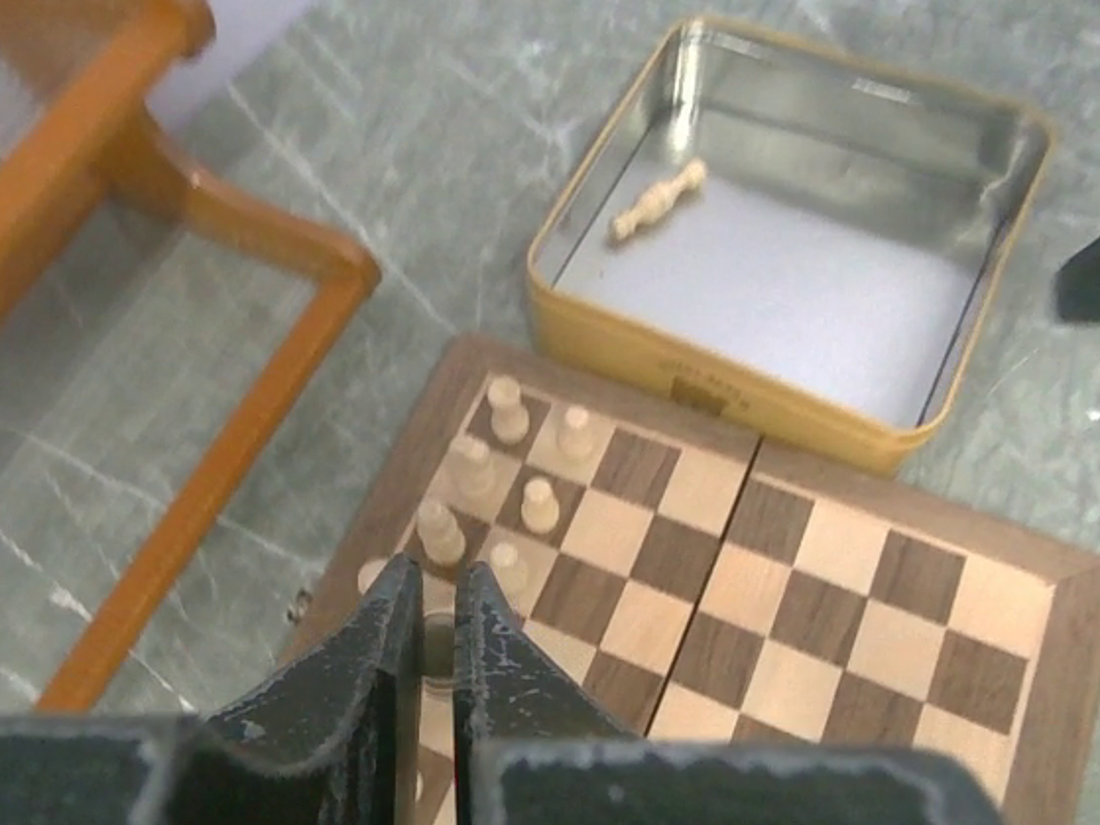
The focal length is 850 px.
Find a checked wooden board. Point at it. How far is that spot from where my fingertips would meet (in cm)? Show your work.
Where the fingertips would meet: pixel (444, 578), depth ≈ 14.9 cm
Checked wooden board: pixel (774, 599), depth ≈ 33.2 cm
Ahead = object depth − fingertip depth = 33.2 − 14.9 = 18.3 cm
Right of the fingertips ≈ 12.2 cm
Down from the fingertips ≈ 3.0 cm
Distance = √(ahead² + right² + down²) = √(18.3² + 12.2² + 3.0²) = 22.2 cm
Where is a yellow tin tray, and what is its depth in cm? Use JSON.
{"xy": [786, 306], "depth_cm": 41.1}
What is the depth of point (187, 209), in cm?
44.7
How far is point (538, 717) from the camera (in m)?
0.081
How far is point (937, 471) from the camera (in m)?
0.373
